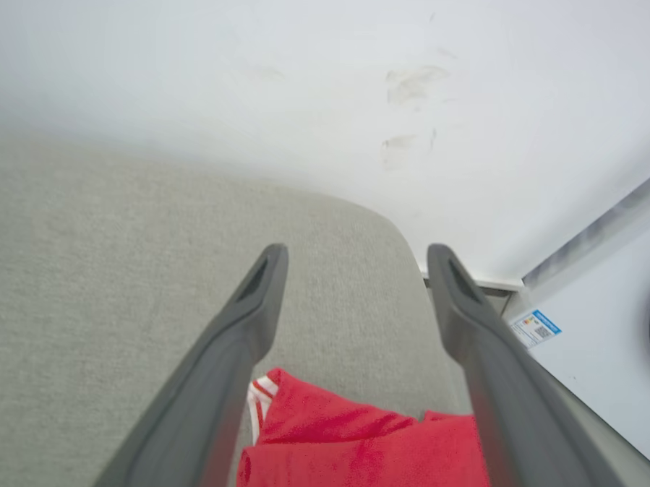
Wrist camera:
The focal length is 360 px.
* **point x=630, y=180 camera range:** 0.576 m
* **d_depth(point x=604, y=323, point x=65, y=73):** 0.205 m
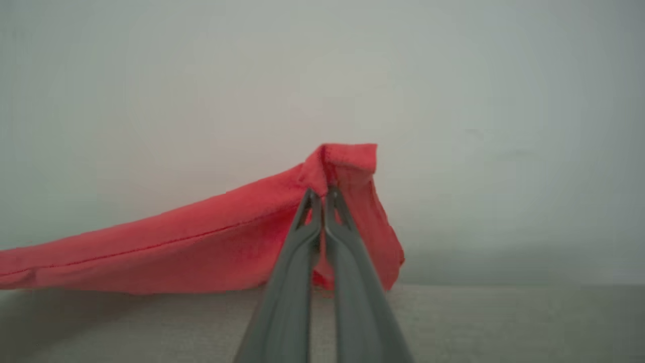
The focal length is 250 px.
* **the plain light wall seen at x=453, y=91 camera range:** 0.239 m
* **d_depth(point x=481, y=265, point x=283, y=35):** 0.105 m
